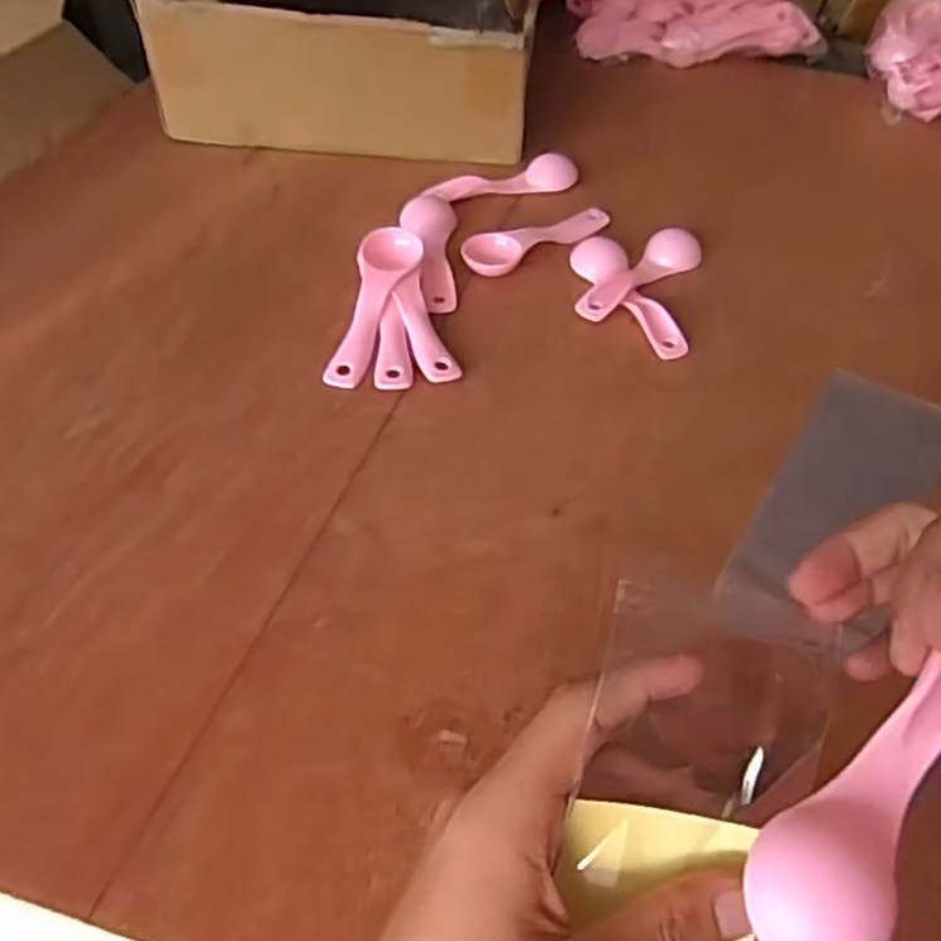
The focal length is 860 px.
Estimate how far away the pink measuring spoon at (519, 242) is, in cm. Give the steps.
Opposite edges: (461, 256), (610, 221)
Real size across the view ≈ 9.6 cm
Size in the image = √((610 − 461)² + (256 − 221)²) = 153 px
Depth = focal length × real size ÷ size in the image = 860 × 9.6 ÷ 153 = 54.0 cm
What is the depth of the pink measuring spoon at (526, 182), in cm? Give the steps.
Opposite edges: (420, 193), (579, 179)
Real size across the view ≈ 11.1 cm
Size in the image = √((579 − 420)² + (193 − 179)²) = 160 px
Depth = focal length × real size ÷ size in the image = 860 × 11.1 ÷ 160 = 59.7 cm
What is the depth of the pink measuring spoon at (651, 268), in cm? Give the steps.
Opposite edges: (575, 309), (698, 240)
Real size across the view ≈ 8.7 cm
Size in the image = √((698 − 575)² + (309 − 240)²) = 141 px
Depth = focal length × real size ÷ size in the image = 860 × 8.7 ÷ 141 = 53.1 cm
